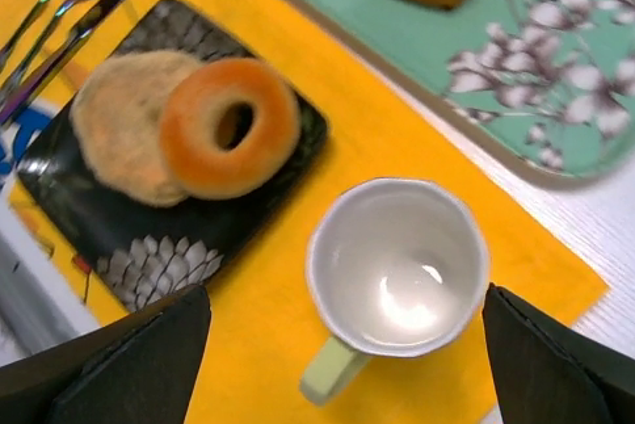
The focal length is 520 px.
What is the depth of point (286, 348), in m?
0.348
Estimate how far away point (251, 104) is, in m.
0.333
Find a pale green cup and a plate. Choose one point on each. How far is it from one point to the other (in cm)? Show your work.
Pale green cup: pixel (398, 261), depth ≈ 32.6 cm
Plate: pixel (147, 251), depth ≈ 37.6 cm
Offset in the image plane ≈ 18.1 cm
Depth offset = 37.6 − 32.6 = 5.0 cm
Straight-line distance = √(offset in the image plane² + depth offset²) = √(18.1² + 5.0²) = 18.8 cm
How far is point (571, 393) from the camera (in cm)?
9.1
